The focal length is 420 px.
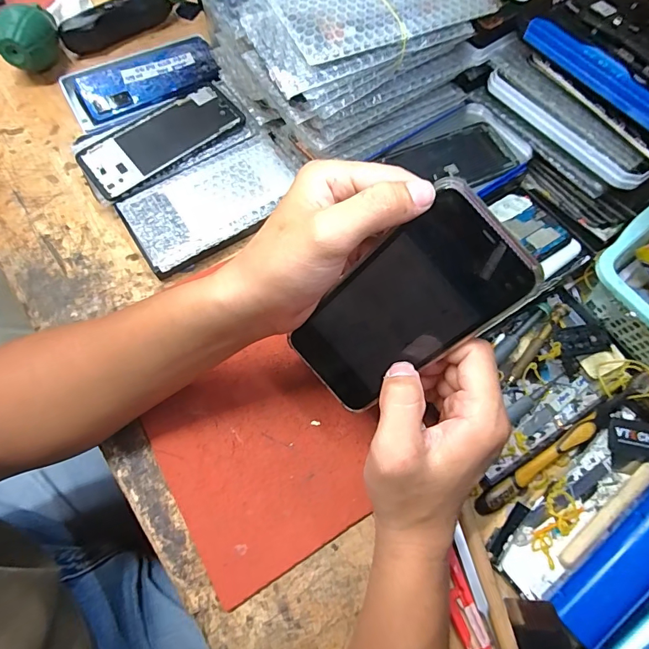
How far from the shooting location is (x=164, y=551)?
294 millimetres

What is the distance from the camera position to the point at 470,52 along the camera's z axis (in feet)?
1.247

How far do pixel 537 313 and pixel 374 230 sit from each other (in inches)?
8.92

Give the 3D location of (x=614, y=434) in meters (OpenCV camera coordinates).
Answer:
(0.223, 0.084, 0.320)

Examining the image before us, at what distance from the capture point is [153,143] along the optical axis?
412 millimetres

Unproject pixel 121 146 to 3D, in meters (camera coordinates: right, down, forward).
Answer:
(-0.199, -0.175, 0.410)

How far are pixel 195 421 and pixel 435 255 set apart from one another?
223mm

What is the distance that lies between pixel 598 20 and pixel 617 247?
17.1cm

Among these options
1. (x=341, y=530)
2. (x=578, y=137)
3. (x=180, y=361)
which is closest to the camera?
(x=180, y=361)

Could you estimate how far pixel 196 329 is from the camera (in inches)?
9.64

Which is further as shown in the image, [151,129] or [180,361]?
[151,129]

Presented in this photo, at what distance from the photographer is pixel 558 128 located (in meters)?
0.373

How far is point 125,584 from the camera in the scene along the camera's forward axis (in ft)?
1.391

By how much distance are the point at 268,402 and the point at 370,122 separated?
259 millimetres

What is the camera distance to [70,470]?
1.570 feet

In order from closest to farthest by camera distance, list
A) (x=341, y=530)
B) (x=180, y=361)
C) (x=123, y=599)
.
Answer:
(x=180, y=361)
(x=341, y=530)
(x=123, y=599)

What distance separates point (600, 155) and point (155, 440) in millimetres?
436

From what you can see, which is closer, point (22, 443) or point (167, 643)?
point (22, 443)

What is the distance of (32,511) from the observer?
0.442 meters

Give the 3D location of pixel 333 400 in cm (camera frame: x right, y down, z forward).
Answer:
(0.7, 6.2, 33.8)

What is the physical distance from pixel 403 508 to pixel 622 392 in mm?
225

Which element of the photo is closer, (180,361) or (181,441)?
(180,361)

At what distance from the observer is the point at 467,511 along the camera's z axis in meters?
0.296
